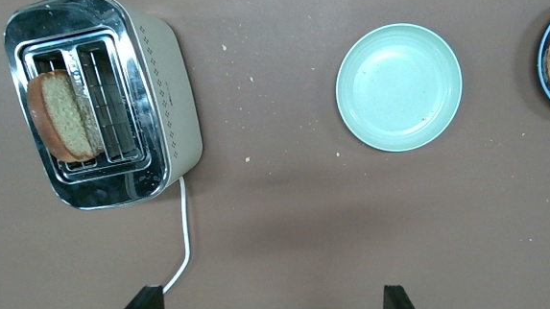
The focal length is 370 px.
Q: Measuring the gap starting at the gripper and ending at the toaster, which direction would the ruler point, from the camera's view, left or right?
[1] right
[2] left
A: 2
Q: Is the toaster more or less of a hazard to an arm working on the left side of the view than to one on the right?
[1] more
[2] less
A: 1
